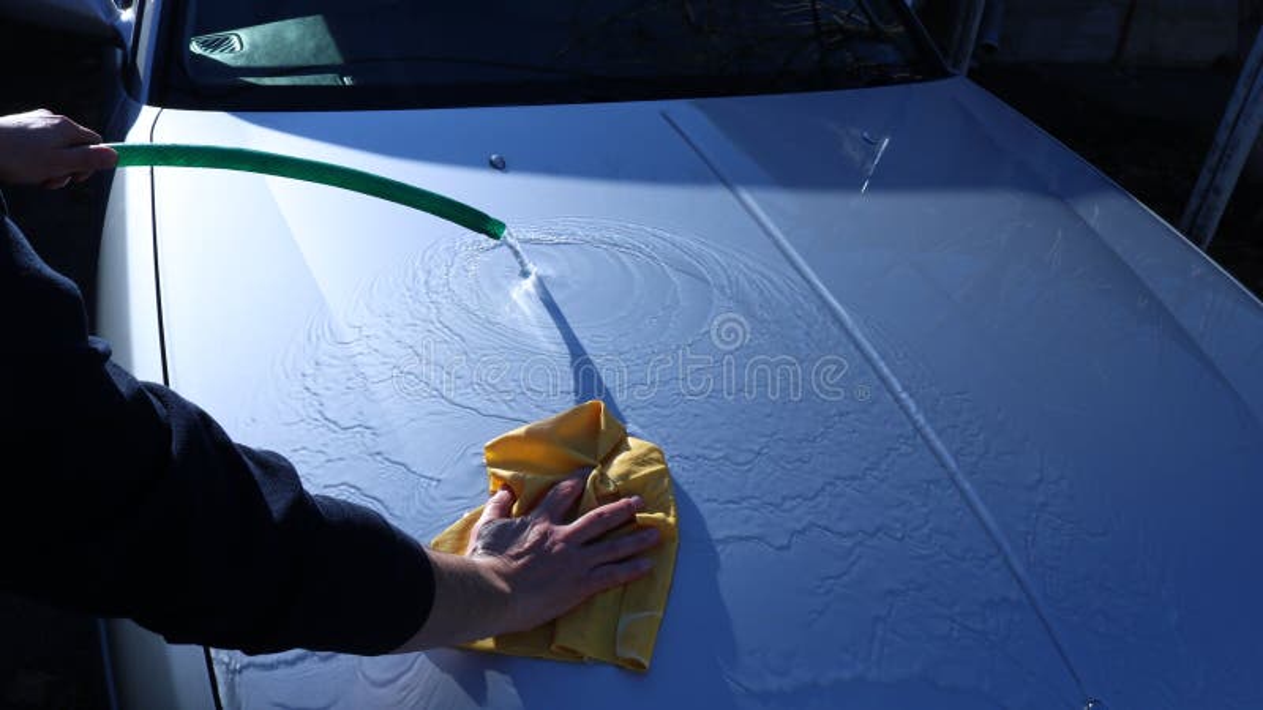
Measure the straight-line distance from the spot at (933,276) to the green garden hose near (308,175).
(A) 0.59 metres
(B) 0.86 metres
(A) 0.59 metres

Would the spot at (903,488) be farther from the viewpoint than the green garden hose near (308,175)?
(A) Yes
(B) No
(B) No

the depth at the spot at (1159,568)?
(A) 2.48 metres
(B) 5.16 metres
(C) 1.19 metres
(C) 1.19 metres

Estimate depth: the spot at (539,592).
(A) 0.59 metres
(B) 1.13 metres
(B) 1.13 metres

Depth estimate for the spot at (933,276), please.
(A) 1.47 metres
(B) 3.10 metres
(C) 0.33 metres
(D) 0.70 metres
(A) 1.47 metres

